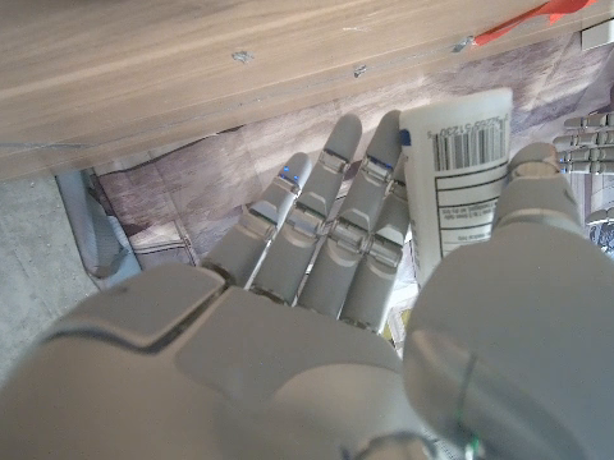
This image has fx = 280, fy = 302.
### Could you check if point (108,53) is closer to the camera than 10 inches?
yes

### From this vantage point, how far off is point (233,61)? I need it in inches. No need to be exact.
Around 10 inches.

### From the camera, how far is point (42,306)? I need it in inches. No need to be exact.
Somewhere near 22 inches.

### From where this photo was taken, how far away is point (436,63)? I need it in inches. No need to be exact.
It's roughly 22 inches from the lens.

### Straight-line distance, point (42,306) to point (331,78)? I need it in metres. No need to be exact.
I get 0.65 metres.

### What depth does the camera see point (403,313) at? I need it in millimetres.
838 millimetres, roughly.

